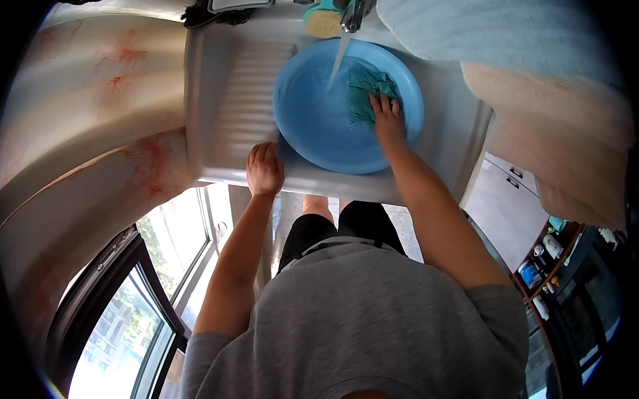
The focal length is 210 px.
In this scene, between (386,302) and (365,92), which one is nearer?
(386,302)

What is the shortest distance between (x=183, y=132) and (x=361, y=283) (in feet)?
1.76

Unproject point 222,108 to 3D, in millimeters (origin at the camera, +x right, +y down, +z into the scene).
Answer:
(-265, -248, 497)

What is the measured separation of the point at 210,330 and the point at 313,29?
54.2cm

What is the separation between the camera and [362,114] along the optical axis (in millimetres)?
556

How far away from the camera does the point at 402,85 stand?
0.47 m

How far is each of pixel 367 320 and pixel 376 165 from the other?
0.49m

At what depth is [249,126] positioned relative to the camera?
53.3 centimetres

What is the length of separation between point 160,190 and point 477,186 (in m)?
1.65

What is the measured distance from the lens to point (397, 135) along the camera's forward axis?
487mm

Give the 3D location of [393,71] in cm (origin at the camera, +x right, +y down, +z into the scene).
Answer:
(19.9, -34.2, 46.7)

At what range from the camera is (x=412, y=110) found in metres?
0.49

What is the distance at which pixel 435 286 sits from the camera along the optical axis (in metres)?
0.20

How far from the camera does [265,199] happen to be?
48.8cm

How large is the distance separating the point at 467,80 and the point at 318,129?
41.3 cm

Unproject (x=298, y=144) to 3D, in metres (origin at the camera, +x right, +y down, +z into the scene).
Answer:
(-0.053, -0.144, 0.537)

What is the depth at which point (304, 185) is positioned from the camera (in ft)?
1.77

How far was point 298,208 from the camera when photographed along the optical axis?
56.52 inches

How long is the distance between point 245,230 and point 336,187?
24.6 centimetres
